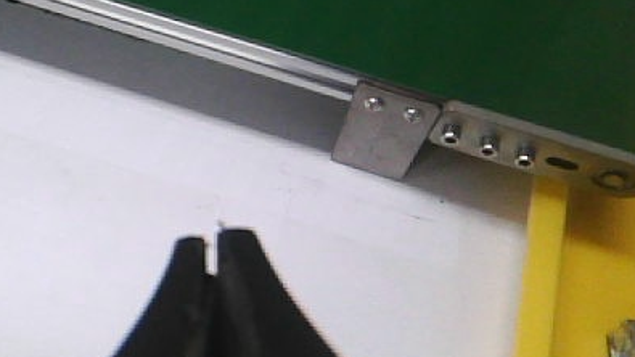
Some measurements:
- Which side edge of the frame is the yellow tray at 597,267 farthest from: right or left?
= left
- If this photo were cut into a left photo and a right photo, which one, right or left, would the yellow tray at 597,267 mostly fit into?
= right
